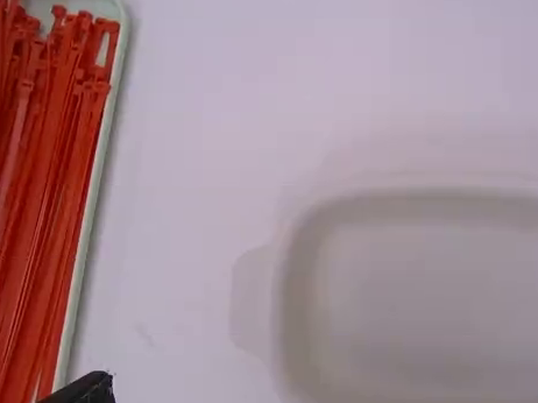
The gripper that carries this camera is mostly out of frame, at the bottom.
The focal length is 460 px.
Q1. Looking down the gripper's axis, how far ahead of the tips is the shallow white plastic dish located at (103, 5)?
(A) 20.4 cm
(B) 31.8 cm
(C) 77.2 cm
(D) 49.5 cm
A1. B

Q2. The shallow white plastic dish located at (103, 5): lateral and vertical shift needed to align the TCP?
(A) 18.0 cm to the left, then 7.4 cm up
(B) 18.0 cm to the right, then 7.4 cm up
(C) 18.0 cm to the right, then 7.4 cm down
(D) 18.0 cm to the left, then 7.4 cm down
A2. A

